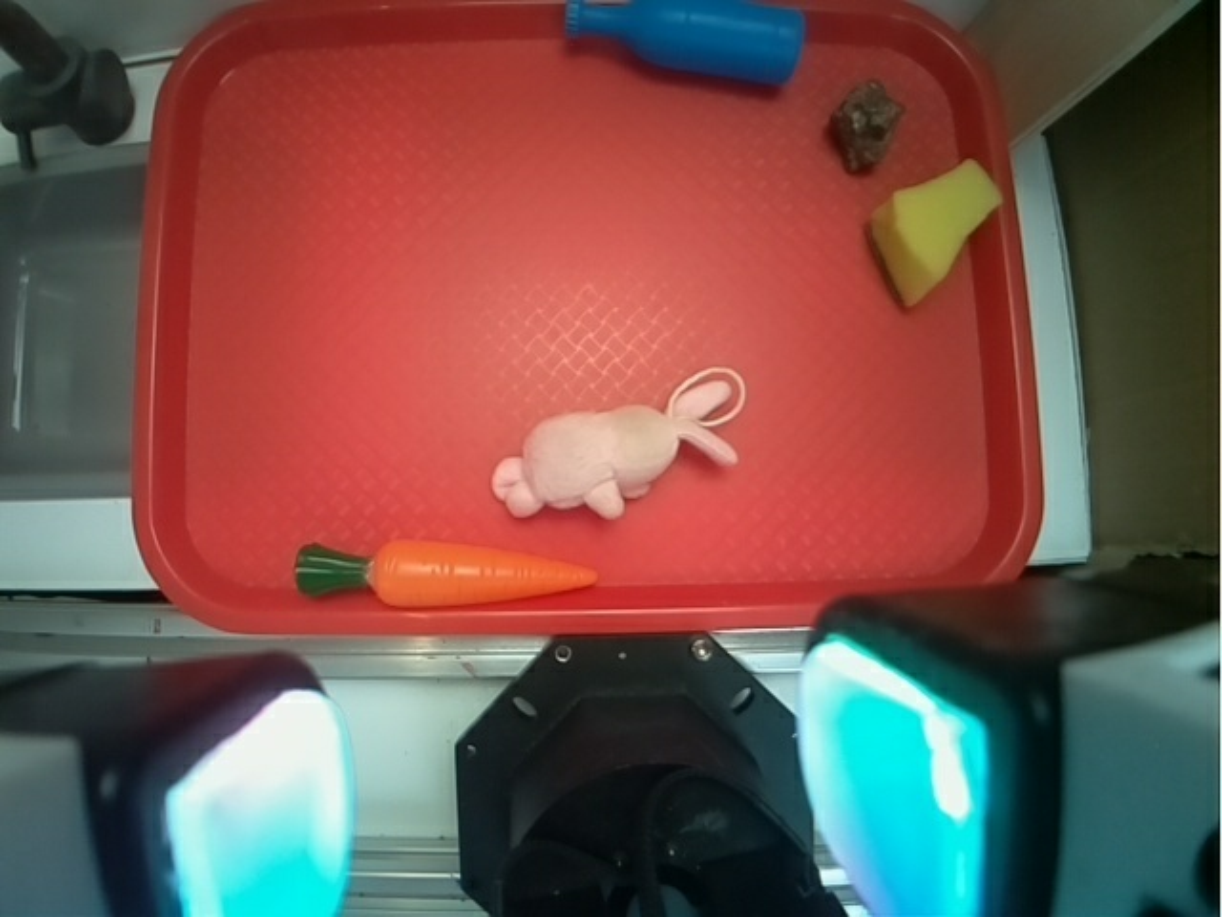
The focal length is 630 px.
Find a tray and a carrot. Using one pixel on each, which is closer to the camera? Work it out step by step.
Tray: pixel (573, 193), depth ≈ 29.4 cm
Carrot: pixel (443, 568), depth ≈ 25.9 cm
Comparison: 25.9 < 29.4
Closer to the camera: carrot
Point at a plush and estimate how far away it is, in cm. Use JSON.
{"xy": [602, 453], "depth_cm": 25.1}
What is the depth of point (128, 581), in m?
0.281
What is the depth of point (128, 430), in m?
0.286
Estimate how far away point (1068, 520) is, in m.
0.294
